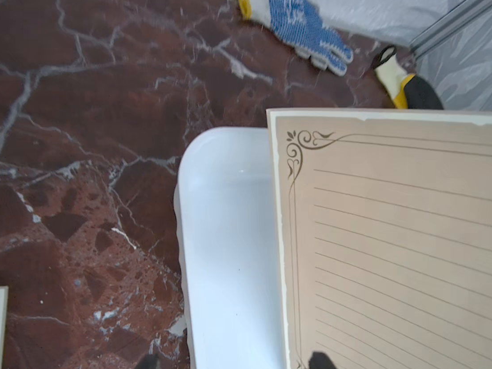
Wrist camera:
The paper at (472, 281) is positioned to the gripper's right.
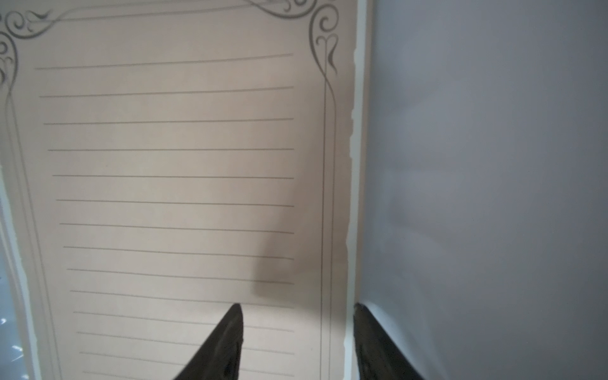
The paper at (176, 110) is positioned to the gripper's left.
